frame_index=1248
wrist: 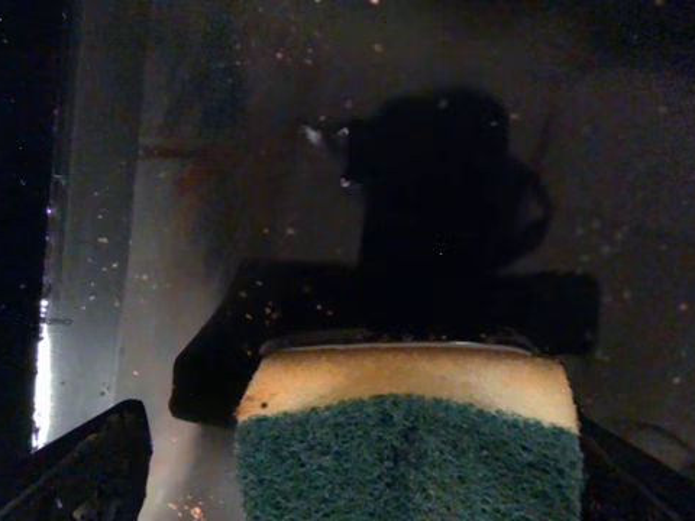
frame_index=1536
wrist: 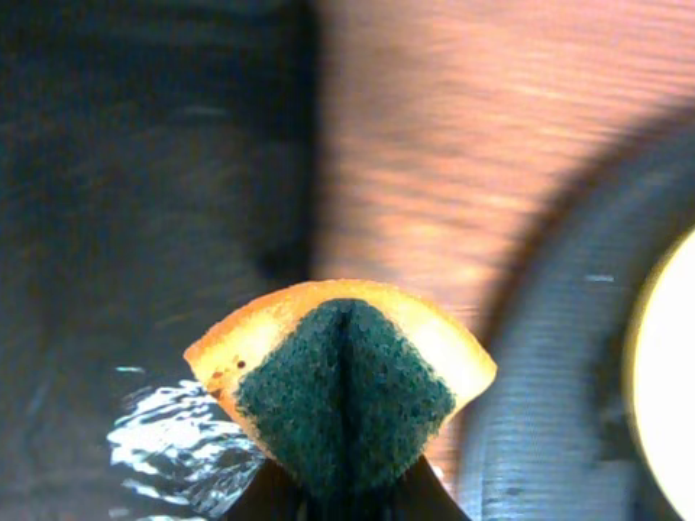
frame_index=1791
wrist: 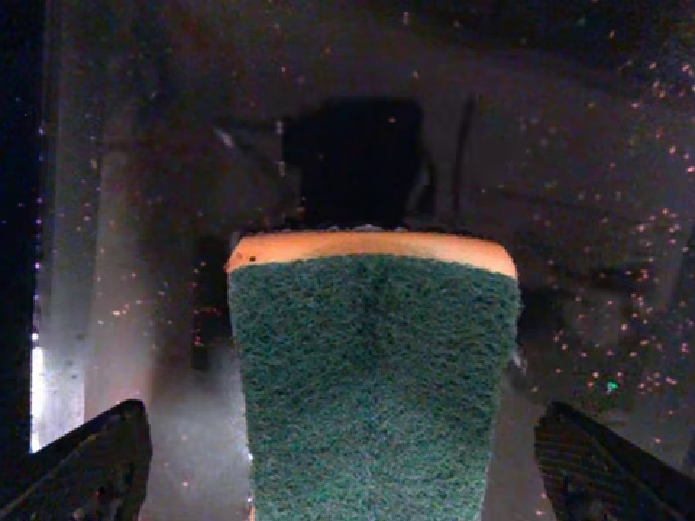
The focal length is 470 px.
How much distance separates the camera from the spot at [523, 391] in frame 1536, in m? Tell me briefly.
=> About 0.226 metres from the camera.
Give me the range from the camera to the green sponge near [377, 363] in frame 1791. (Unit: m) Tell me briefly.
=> The camera is 0.089 metres from the green sponge near [377, 363] in frame 1791.
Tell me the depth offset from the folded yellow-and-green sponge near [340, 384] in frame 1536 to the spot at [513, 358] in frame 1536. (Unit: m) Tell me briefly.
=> 0.154 metres behind.
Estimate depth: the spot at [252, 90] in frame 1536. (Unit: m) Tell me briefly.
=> That's 0.211 metres.
